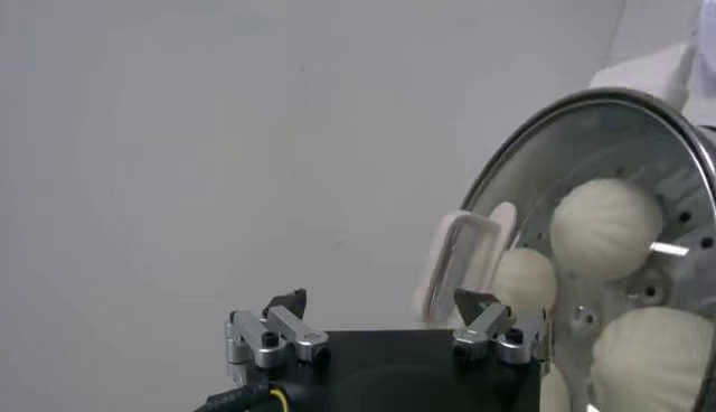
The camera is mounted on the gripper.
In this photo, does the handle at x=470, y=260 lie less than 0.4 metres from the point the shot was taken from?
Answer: yes
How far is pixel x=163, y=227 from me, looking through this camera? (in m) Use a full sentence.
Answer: In this image, the depth of pixel x=163, y=227 is roughly 0.534 metres.
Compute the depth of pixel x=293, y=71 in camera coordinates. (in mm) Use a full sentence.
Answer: Pixel x=293, y=71 appears at a camera distance of 534 millimetres.
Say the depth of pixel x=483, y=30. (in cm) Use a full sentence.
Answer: Seen from the camera, pixel x=483, y=30 lies at a depth of 55.9 centimetres.
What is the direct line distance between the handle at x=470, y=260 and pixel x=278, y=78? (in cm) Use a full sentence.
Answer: The Euclidean distance from the handle at x=470, y=260 to pixel x=278, y=78 measures 39.5 centimetres.
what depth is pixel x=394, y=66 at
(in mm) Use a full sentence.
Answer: The depth of pixel x=394, y=66 is 549 millimetres.
